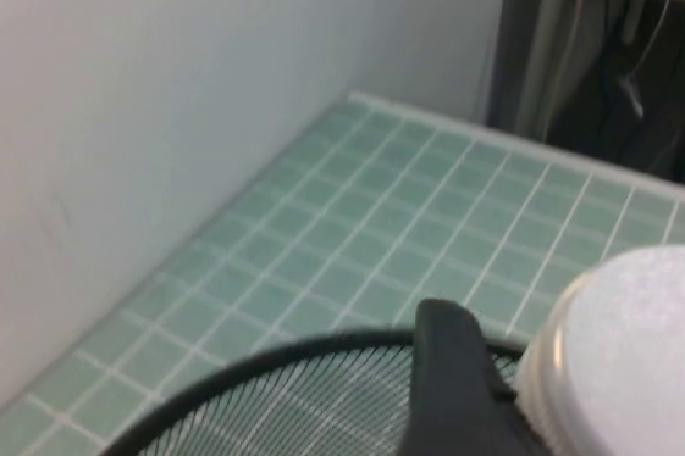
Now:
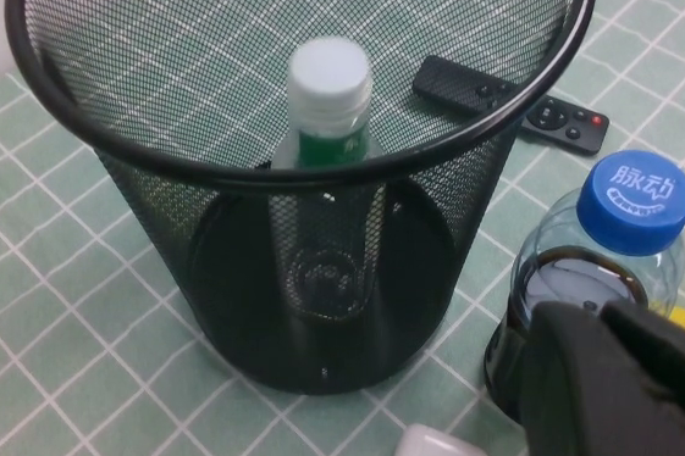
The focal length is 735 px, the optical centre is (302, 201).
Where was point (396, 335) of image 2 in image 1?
out of view
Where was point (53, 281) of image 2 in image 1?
out of view
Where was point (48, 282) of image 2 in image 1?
out of view
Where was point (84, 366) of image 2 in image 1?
out of view
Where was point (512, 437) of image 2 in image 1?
out of view
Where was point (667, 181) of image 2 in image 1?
out of view
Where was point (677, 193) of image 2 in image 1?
out of view
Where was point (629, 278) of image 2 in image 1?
out of view
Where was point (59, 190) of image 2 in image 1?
out of view
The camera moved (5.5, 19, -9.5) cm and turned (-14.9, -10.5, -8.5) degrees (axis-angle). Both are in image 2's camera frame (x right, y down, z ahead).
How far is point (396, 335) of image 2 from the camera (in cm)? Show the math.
Same point in image 1: out of view, so can't triangulate
Depth ≈ 42.5 cm
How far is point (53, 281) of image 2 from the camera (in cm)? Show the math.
Same point in image 1: out of view, so can't triangulate
Depth ≈ 52.7 cm
